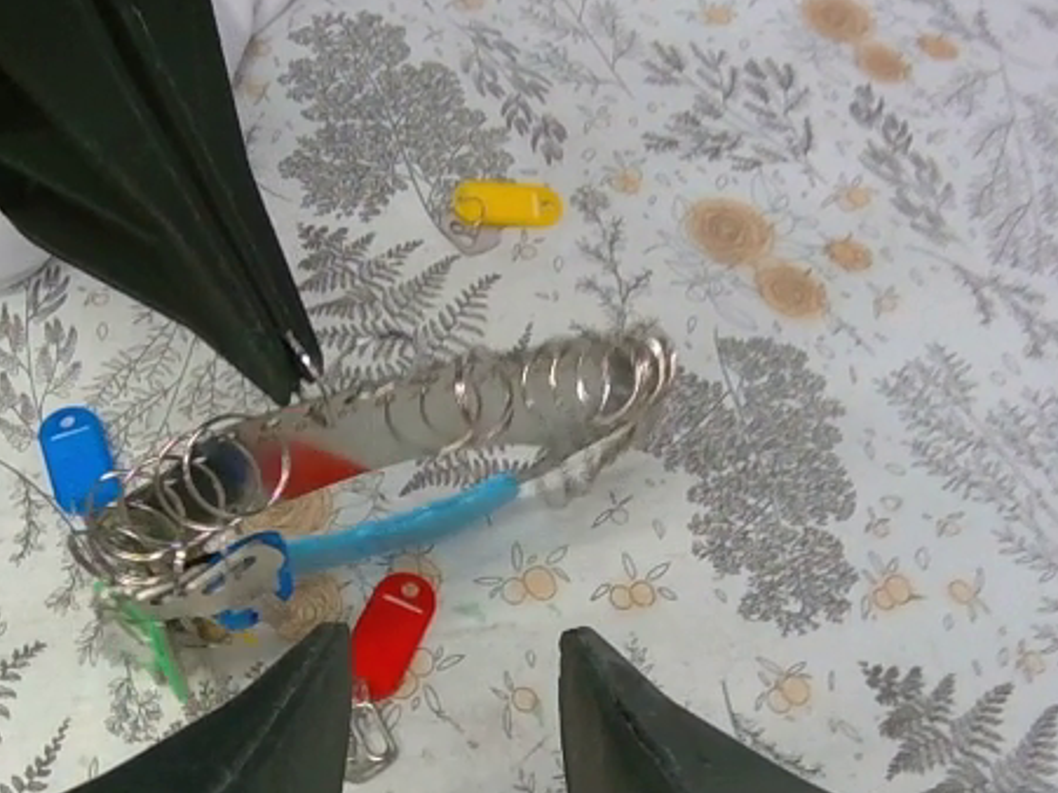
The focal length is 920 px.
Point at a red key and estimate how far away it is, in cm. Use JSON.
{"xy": [390, 629], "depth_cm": 30.8}
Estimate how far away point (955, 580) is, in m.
0.336
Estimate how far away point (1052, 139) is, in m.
0.454
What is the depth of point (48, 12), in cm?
14.8
